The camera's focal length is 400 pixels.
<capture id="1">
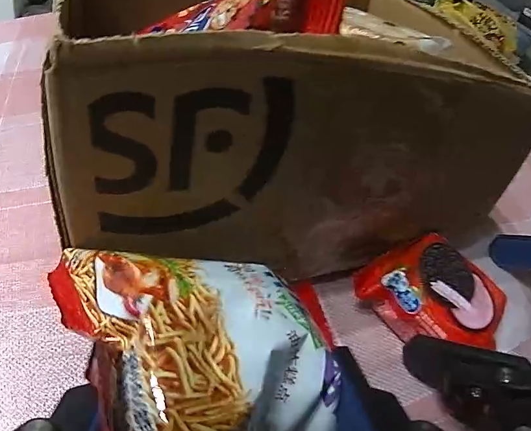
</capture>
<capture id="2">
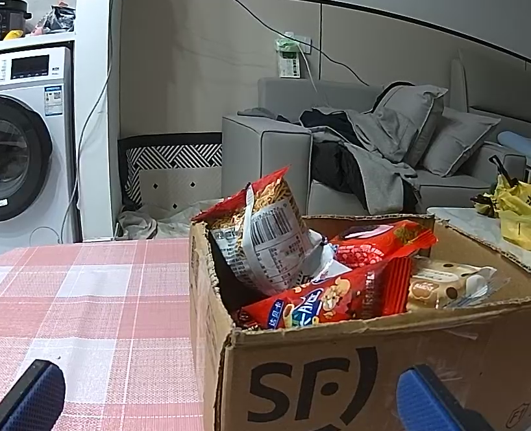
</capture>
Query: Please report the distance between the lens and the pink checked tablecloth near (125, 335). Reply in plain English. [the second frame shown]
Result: Judging by eye, the pink checked tablecloth near (125, 335) is 38.9 cm from the camera.
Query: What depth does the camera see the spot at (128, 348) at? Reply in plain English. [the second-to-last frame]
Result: The spot at (128, 348) sits 9.8 cm from the camera.
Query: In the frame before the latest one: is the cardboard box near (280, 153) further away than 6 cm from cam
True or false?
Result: true
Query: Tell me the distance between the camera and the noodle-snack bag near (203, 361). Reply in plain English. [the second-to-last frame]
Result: The range from the camera to the noodle-snack bag near (203, 361) is 9.7 cm.
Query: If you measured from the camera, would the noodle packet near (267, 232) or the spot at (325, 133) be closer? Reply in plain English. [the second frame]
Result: The noodle packet near (267, 232) and the spot at (325, 133) differ in depth, and the closer of them is the noodle packet near (267, 232).
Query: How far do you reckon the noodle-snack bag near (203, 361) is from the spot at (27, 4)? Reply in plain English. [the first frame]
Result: Between the noodle-snack bag near (203, 361) and the spot at (27, 4), the distance is 248.8 cm.
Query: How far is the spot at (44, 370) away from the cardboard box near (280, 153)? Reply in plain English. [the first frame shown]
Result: The estimated distance from the cardboard box near (280, 153) to the spot at (44, 370) is 13.2 cm.
